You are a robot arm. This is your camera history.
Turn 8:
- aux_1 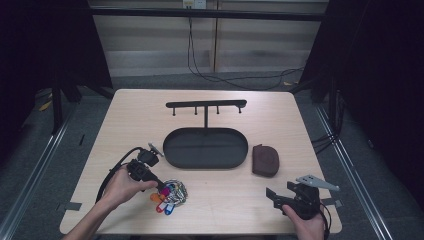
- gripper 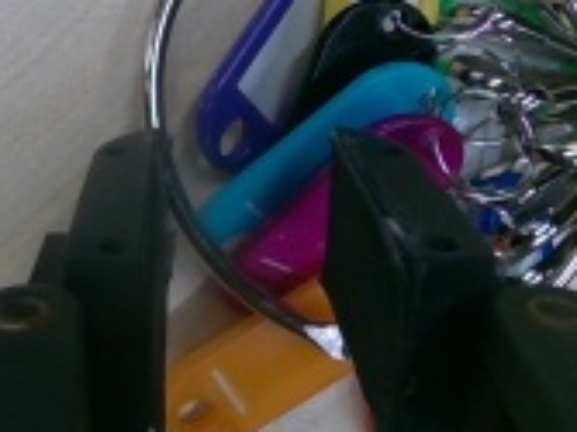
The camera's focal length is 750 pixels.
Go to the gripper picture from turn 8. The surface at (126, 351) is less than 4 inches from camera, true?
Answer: yes
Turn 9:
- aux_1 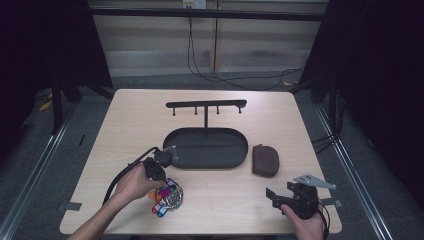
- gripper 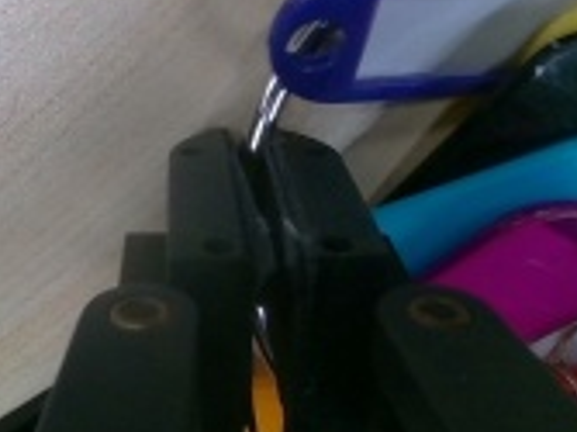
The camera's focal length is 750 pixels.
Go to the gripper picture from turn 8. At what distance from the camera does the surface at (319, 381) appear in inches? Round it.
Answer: 5
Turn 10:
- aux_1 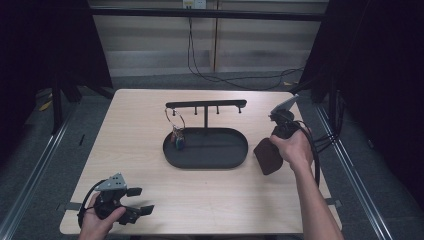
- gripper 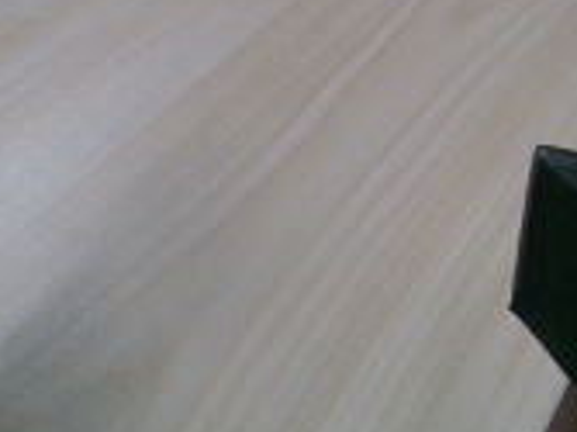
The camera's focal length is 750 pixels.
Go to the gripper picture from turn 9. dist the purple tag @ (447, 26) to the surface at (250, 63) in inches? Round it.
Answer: 1
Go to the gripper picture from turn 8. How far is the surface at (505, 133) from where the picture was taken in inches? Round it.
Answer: 5
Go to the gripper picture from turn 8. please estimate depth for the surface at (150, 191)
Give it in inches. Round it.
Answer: 3
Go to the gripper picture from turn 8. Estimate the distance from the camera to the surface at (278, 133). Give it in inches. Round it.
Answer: 5
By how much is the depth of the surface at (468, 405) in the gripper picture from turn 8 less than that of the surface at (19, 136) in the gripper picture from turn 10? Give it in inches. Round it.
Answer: 3
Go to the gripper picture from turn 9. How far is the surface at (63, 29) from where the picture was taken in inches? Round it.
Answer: 4
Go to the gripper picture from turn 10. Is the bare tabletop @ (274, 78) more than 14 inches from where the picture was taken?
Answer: no
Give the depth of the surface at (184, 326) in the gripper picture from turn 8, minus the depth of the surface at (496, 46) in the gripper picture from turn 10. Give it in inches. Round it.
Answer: -4
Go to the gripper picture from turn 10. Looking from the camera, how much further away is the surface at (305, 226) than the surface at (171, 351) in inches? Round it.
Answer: 1
